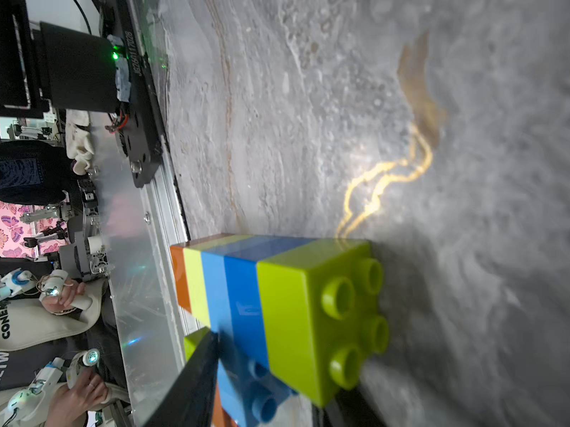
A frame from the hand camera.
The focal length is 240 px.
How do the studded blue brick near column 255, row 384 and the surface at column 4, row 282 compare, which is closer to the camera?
the studded blue brick near column 255, row 384
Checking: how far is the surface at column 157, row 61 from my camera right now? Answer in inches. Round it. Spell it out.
seven inches
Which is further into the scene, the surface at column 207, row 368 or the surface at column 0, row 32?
the surface at column 0, row 32
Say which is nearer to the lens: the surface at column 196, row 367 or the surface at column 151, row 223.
the surface at column 196, row 367
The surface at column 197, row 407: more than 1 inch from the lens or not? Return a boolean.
true
